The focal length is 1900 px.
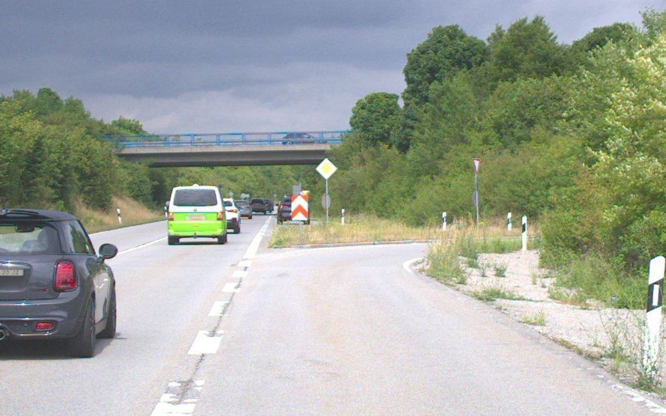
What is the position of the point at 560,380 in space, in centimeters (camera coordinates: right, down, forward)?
(182, 137, 1520)

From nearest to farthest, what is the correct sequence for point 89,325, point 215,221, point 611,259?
point 89,325
point 611,259
point 215,221

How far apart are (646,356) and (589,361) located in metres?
2.08

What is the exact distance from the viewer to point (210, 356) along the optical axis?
1750 centimetres

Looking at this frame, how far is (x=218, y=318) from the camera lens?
22521 millimetres

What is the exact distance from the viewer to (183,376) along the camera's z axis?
15.5m

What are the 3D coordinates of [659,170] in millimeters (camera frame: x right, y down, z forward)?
(5809, -666, 33869)

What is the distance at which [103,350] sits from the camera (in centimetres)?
1810

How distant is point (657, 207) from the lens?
1338 inches

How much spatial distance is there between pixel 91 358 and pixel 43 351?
37.5 inches

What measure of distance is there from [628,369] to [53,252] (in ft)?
16.9

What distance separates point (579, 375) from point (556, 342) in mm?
3315

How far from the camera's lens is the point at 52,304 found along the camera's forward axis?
55.0 feet

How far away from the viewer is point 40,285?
1674 centimetres

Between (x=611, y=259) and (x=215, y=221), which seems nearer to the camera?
(x=611, y=259)

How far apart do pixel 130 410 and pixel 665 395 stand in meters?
4.03

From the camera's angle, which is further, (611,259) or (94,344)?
(611,259)

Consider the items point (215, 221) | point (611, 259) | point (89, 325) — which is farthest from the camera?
point (215, 221)

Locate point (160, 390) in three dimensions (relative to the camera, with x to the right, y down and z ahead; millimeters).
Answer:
(-1314, 1385, 14502)

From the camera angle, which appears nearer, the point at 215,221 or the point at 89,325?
the point at 89,325

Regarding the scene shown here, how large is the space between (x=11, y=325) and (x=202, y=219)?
148 feet

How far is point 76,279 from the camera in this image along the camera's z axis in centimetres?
1686

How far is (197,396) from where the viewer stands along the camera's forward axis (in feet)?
46.4
